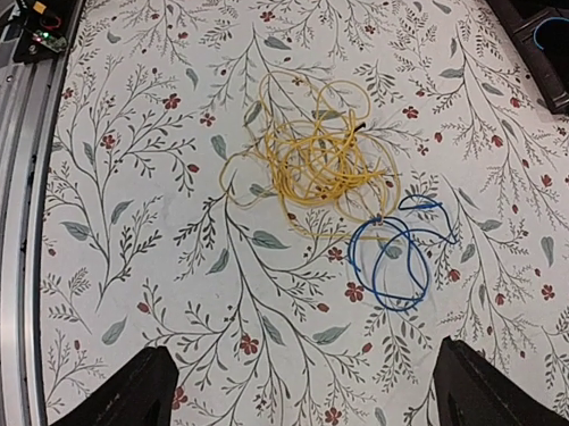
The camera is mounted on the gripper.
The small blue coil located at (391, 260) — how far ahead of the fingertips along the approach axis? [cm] Around 20 centimeters to go.
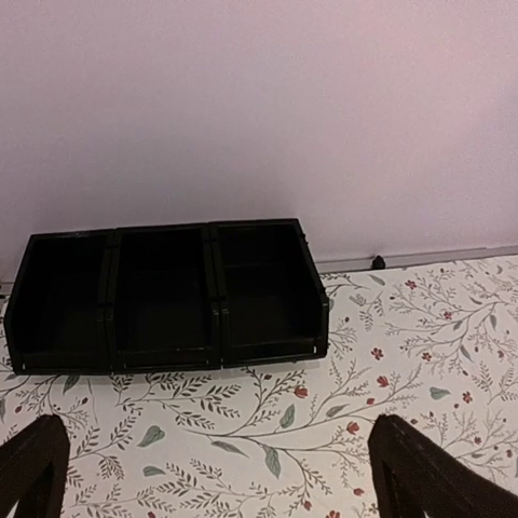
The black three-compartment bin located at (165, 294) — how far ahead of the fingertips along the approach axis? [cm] Around 35 centimeters to go.
